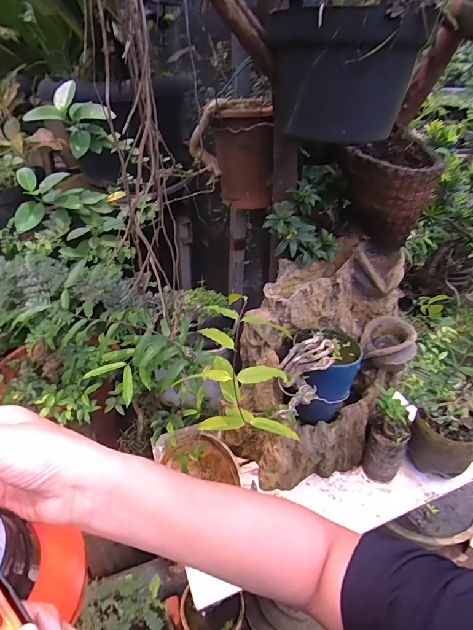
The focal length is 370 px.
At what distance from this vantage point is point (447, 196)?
2.473 ft

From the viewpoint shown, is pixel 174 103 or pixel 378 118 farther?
pixel 174 103

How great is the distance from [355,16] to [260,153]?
0.334m

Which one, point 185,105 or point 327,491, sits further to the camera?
point 185,105

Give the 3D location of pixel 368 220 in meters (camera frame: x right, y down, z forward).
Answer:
(0.227, -0.163, 0.630)

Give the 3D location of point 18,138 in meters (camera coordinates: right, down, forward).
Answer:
(-0.730, -0.590, 1.220)

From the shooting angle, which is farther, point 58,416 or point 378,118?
point 58,416

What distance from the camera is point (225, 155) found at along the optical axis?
709mm

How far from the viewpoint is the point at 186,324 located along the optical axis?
66.1 centimetres

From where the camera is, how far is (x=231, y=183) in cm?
74.2

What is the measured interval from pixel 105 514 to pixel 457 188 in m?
0.817

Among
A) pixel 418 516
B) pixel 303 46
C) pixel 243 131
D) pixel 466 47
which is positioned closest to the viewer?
pixel 303 46

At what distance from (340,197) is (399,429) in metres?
0.479

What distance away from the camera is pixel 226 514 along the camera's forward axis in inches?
11.25

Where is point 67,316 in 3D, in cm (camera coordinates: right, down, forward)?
(-31.5, 0.3, 68.3)

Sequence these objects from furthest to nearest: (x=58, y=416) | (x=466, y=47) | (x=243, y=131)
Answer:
(x=466, y=47) > (x=58, y=416) > (x=243, y=131)

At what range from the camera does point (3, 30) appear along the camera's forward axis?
1.080m

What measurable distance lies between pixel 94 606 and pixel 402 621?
880mm

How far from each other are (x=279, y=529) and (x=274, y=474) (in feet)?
1.370

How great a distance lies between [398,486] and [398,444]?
0.125m

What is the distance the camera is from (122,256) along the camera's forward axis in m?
0.733

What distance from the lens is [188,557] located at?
26.5 cm

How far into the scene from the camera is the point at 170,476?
273 mm
